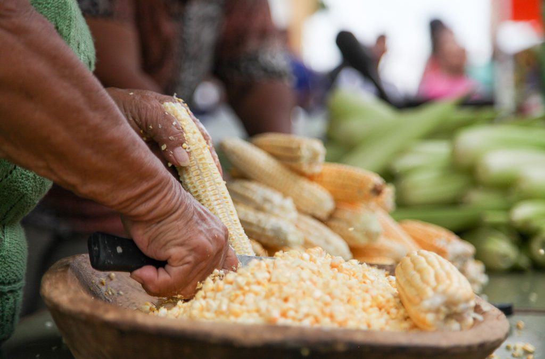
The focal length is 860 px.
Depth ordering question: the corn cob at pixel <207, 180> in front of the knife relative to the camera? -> Nope
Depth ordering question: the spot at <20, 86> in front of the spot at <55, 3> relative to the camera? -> Yep
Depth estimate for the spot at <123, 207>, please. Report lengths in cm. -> Approximately 83.9cm
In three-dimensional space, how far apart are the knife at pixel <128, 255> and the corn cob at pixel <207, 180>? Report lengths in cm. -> Approximately 17.4cm
